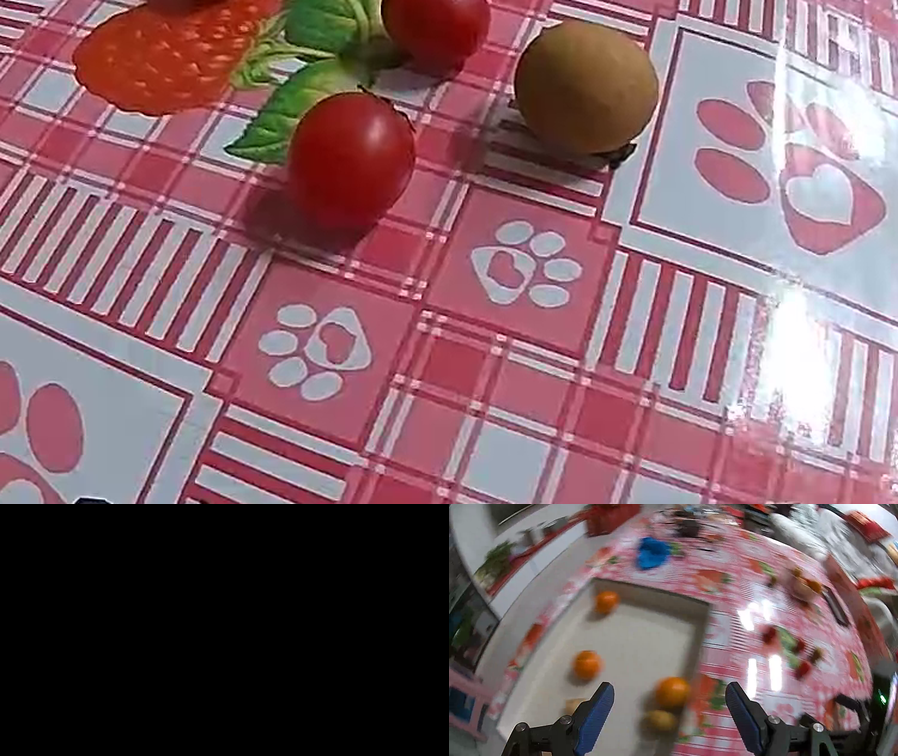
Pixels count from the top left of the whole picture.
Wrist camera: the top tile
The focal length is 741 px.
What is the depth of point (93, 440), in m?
0.117
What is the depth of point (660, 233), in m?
0.136
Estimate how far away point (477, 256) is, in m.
0.133
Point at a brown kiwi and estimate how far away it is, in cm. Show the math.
Location: (585, 83)
Opposite edges: (514, 69), (654, 115)
Size in pixels = sqrt((654 - 514)^2 + (115 - 69)^2) = 147 px
Physical size ≈ 2.7 cm
Distance from the camera = focal length * physical size / size in pixels = 741 * 2.7 / 147 = 13.6 cm
